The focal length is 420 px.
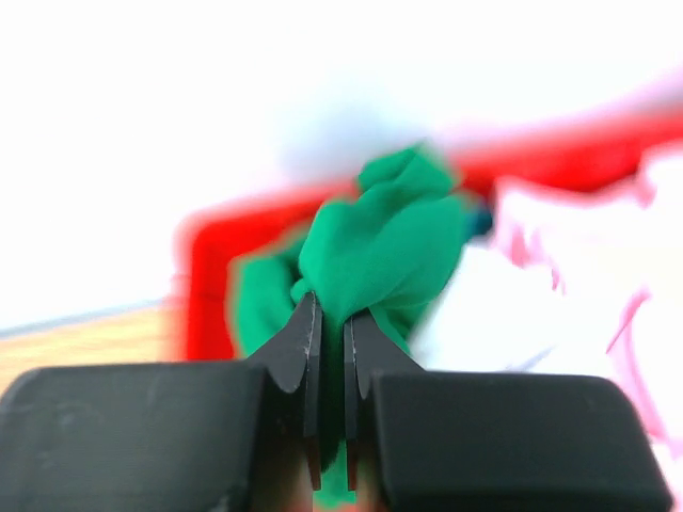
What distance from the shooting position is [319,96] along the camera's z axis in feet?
0.719

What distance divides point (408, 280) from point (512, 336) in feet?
0.398

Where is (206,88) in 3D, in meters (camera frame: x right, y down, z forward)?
(-0.067, -0.082, 0.203)

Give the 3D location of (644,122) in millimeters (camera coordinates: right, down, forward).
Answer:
(192, -85, 264)

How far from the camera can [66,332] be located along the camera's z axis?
1.430 ft

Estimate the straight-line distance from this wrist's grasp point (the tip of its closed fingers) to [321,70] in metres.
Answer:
0.120

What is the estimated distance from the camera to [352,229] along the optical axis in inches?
5.59

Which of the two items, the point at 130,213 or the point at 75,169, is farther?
the point at 130,213

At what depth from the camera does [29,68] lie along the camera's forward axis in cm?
18.0

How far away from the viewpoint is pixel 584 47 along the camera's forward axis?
20.7 centimetres

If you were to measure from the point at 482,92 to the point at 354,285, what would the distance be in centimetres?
15.9

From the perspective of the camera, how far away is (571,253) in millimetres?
260

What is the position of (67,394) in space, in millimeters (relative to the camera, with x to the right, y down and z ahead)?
(-22, 11, 33)

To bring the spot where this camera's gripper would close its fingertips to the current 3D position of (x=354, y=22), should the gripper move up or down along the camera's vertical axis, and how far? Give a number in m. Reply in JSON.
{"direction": "up", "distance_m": 0.118}

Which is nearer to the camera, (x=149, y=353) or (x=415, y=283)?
(x=415, y=283)

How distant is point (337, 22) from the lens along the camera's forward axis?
17.8cm

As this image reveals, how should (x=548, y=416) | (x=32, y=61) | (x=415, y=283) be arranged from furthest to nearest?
(x=32, y=61), (x=415, y=283), (x=548, y=416)

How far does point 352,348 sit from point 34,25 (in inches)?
7.03

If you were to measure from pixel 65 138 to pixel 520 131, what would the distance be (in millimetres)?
271

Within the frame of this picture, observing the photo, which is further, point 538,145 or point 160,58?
point 538,145

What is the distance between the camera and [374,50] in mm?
194

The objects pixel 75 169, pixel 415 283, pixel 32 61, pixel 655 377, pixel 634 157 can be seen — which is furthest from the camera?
pixel 634 157

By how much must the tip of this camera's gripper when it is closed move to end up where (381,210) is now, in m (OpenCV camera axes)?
(0.017, -0.034, 0.001)

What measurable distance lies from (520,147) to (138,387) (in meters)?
0.293

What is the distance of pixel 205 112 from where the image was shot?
0.219 meters

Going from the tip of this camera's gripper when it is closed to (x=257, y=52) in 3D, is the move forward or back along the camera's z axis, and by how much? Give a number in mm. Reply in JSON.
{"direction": "forward", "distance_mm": 38}

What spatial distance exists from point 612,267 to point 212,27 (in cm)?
25.3
